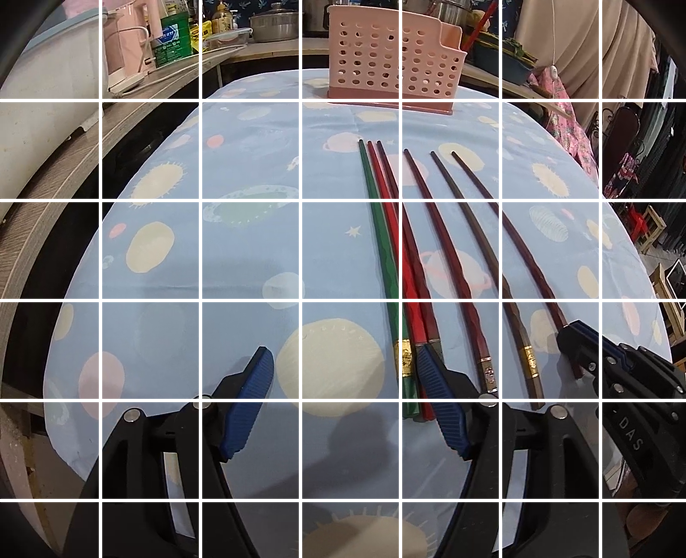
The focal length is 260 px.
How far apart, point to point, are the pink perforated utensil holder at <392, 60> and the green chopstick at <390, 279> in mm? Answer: Around 293 millimetres.
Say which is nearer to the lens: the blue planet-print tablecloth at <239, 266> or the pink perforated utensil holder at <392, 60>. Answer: The blue planet-print tablecloth.
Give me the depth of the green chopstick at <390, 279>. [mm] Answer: Around 150 millimetres.
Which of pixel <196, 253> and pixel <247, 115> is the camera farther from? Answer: Pixel <247, 115>.
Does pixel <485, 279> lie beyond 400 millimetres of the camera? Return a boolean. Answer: False
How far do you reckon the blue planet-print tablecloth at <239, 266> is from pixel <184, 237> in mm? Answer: Around 57 millimetres.
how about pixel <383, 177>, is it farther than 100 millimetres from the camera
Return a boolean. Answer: True
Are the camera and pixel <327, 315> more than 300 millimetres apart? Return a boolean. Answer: False
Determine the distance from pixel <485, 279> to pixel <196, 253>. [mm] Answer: Around 194 millimetres.
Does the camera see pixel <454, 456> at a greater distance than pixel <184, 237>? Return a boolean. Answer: False
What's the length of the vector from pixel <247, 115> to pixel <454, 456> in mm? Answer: Around 389 millimetres.
